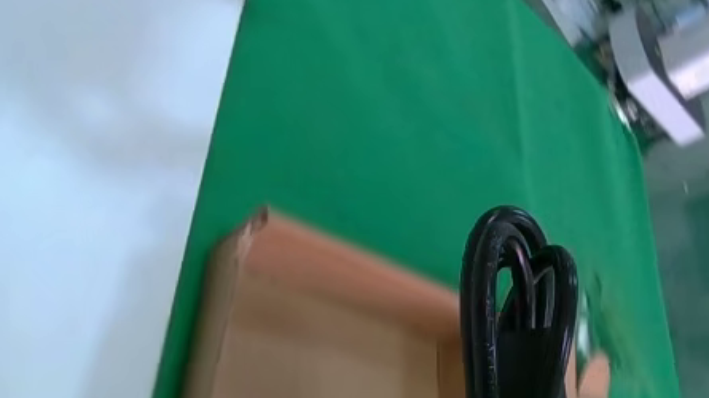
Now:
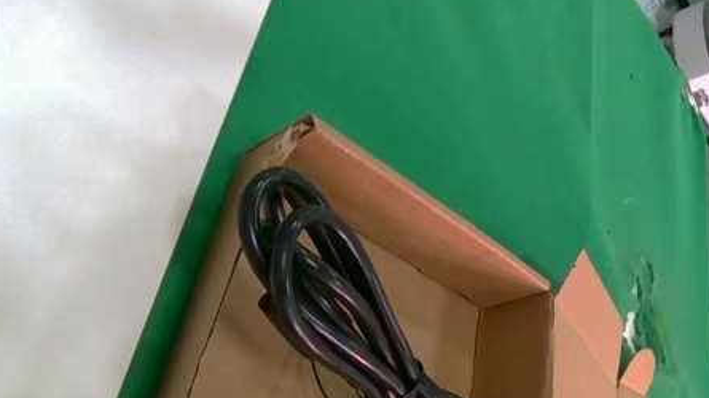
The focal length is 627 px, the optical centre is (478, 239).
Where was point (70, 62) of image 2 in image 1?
[57, 197]
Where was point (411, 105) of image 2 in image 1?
[354, 174]
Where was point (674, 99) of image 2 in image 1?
[603, 117]
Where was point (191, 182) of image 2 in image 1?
[170, 278]
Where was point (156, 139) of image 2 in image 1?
[136, 247]
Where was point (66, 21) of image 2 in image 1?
[49, 163]
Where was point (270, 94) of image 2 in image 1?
[227, 190]
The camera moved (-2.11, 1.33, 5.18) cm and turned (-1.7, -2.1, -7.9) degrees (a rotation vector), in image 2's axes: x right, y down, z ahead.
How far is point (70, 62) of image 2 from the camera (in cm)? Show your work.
Match in image 1: (57, 197)
Lens distortion: small
Corrected for the turn = (57, 197) rotated by (1.7, 2.1, 7.9) degrees = (99, 125)
Disparity in y = 125 − 62 = 63 px
Pixels from centre = 125 − 239 = -114 px
Depth = (focal length × move down − pixels from centre × move ahead) / disparity = (627 × 1.33 − (-114) × 5.18) / 63 = (833.91 − (-590.52)) / 63 = 1424.43 / 63 = 22.6 cm
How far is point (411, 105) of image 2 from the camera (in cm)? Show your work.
Match in image 1: (354, 174)
Lens distortion: small
Corrected for the turn = (354, 174) rotated by (1.7, 2.1, 7.9) degrees = (389, 141)
Disparity in y = 141 − 105 = 36 px
Pixels from centre = 141 − 239 = -98 px
Depth = (focal length × move down − pixels from centre × move ahead) / disparity = (627 × 1.33 − (-98) × 5.18) / 36 = (833.91 − (-507.64)) / 36 = 1341.55 / 36 = 37.3 cm
